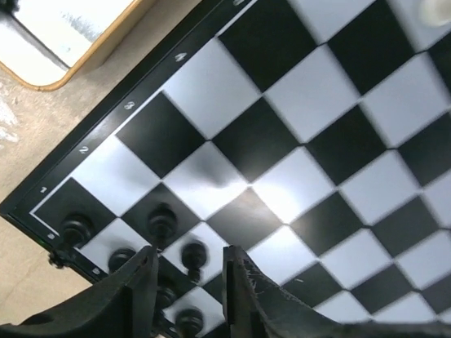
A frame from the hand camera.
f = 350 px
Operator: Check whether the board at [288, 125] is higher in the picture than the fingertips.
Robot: yes
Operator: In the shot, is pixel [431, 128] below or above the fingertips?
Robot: above
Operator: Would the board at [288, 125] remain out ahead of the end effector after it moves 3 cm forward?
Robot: yes
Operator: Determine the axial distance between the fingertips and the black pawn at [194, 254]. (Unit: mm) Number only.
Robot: 23
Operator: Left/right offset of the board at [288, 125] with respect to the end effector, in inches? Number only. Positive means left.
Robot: -1.7
